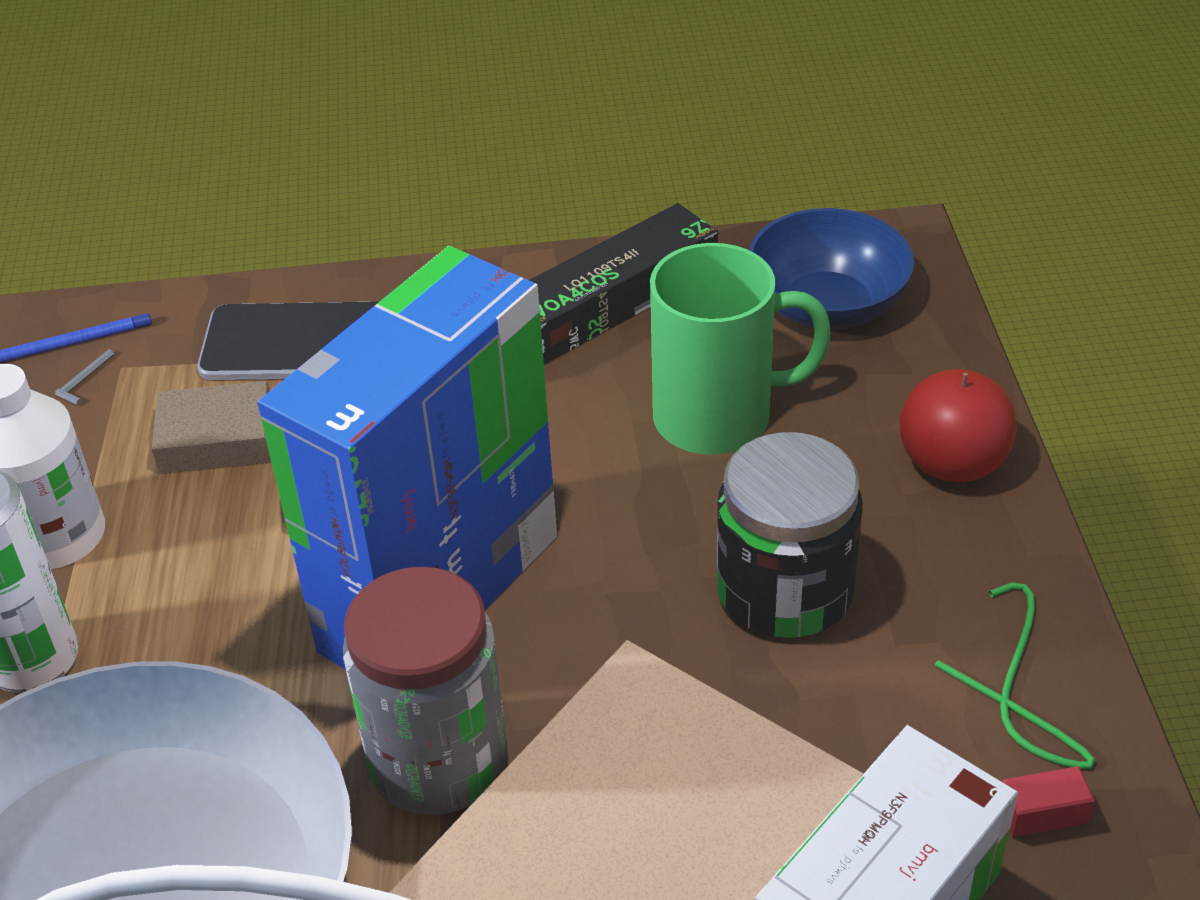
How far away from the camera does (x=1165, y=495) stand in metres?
2.124

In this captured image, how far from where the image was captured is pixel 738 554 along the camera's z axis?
0.961m

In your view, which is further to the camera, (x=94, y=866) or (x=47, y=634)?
(x=47, y=634)

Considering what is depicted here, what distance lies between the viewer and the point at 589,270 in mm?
1184

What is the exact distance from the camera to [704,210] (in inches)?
100.90

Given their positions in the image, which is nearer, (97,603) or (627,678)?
(627,678)

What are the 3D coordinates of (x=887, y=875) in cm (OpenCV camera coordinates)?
(13.2, 19.5, 80.3)

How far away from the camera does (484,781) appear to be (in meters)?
0.913

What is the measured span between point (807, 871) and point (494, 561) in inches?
11.20

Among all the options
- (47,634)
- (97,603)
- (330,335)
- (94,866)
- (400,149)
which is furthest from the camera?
(400,149)

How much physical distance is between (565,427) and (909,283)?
10.79 inches

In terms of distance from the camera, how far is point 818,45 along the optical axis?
2869mm

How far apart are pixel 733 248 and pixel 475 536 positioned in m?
0.251

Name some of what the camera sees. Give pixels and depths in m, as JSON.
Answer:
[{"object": "box", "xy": [209, 428], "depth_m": 1.105}]

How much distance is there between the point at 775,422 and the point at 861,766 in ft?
0.879

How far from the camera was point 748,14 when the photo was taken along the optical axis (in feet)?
9.665

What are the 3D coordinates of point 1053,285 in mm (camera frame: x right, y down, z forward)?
(625, -227, 2413)

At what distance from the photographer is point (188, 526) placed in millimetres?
1077
